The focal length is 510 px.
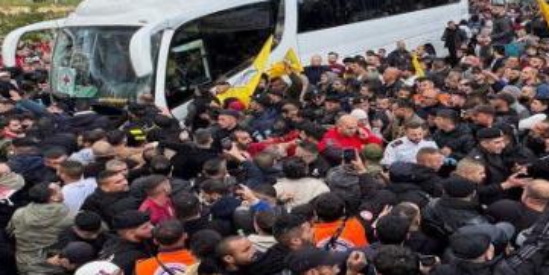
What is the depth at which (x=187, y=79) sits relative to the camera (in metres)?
9.37

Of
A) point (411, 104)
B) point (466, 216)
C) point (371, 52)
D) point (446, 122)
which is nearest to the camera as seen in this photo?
point (466, 216)

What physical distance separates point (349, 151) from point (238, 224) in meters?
2.17

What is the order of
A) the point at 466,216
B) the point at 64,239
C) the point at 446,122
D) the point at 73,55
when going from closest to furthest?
the point at 466,216 → the point at 64,239 → the point at 446,122 → the point at 73,55

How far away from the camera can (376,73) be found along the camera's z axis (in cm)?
962

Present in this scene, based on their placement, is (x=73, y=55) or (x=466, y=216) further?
(x=73, y=55)

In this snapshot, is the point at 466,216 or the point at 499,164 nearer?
the point at 466,216

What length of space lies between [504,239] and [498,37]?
13.3 meters

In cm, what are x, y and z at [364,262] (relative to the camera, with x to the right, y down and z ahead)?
(58, 75, 307)

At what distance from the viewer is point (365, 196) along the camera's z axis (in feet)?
13.8

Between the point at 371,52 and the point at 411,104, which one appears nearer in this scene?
the point at 411,104

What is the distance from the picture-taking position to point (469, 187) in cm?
378

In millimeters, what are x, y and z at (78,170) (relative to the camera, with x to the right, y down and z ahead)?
(-1795, 308, 5314)

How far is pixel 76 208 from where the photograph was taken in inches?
199

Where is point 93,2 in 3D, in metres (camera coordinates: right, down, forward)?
(-3.33, -2.64, 10.50)

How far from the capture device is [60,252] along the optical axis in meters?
3.94

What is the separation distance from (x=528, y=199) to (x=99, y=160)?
437 centimetres

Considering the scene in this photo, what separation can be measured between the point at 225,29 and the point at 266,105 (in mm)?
2364

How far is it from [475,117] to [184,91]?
5.24 meters

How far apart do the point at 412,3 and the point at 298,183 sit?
12255 mm

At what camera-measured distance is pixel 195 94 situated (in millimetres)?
9168

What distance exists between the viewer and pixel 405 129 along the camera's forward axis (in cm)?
577

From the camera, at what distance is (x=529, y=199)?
3.53m
